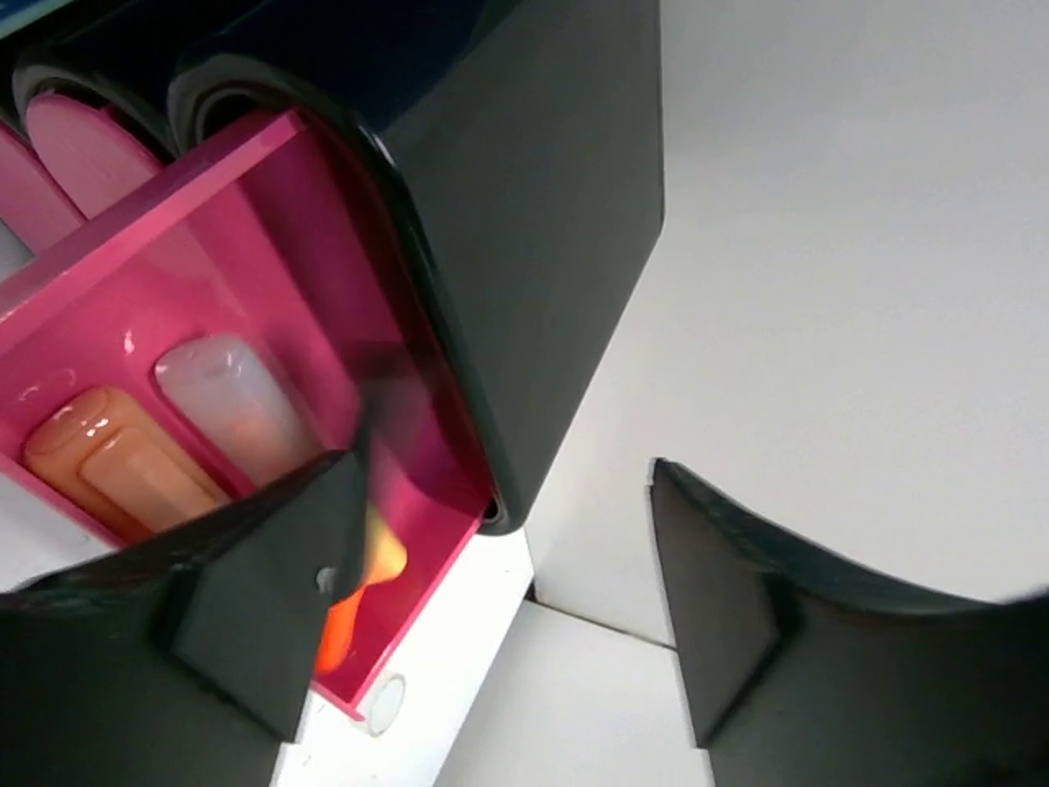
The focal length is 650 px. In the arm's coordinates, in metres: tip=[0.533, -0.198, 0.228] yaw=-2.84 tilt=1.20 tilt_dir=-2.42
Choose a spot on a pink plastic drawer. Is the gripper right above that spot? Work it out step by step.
Pink plastic drawer: at (259, 241)
Going straight down, the gripper lands at: (289, 418)
Offset right in the image: about 0.007 m (measured in the arm's xy plane; from this camera angle, the point appears left of the landing spot)
Offset up in the image: about 0.045 m
Image right, in the arm's axes = (cos(yaw), sin(yaw)) = (cos(-2.84), sin(-2.84)) = (-0.955, -0.297)
Image up, in the arm's axes = (-sin(yaw), cos(yaw)) = (0.297, -0.955)
Move = offset right * image right + offset up * image up = 0.007 * (-0.955, -0.297) + 0.045 * (0.297, -0.955) = (0.007, -0.045) m
Target = tip + move = (0.533, -0.198) + (0.007, -0.045) = (0.540, -0.243) m
Distance to move = sqrt(0.007^2 + (-0.045)^2) = 0.046 m
Lined up (within 0.02 m)? 0.046 >= 0.02, so no
